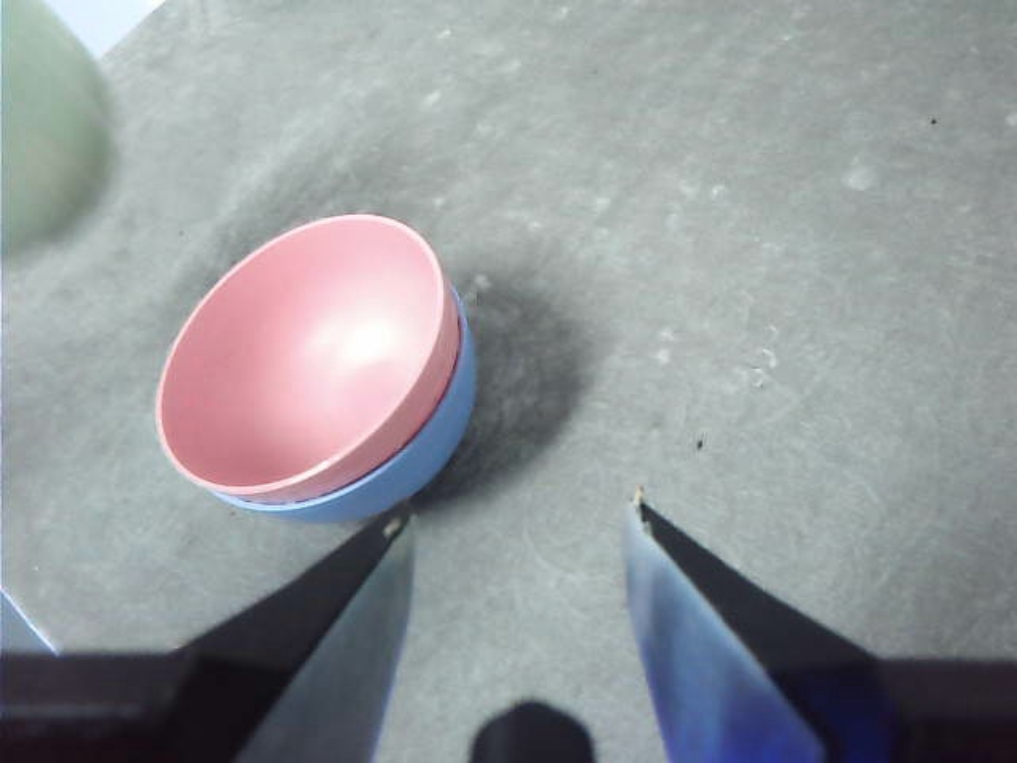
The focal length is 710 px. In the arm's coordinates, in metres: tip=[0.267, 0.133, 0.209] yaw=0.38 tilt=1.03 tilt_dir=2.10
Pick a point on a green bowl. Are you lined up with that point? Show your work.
Green bowl: pixel (48, 129)
Spot straight below the gripper: (630, 731)
Error right in the picture ≈ -0.240 m
Error up in the picture ≈ 0.240 m
Picture right, in the arm's axes = (cos(yaw), sin(yaw)) = (cos(0.38), sin(0.38)) = (0.929, 0.371)
Picture up, in the arm's axes = (-sin(yaw), cos(yaw)) = (-0.371, 0.929)
Move = error right × picture right + error up × picture up = -0.240 × (0.929, 0.371) + 0.240 × (-0.371, 0.929) = (-0.312, 0.134) m
Goal = tip + move = (0.267, 0.133) + (-0.312, 0.134) = (-0.045, 0.267) m
Distance to move = √((-0.312)² + 0.134²) = 0.340 m
Lined up (within 0.02 m)? 0.340 ≥ 0.02, so no
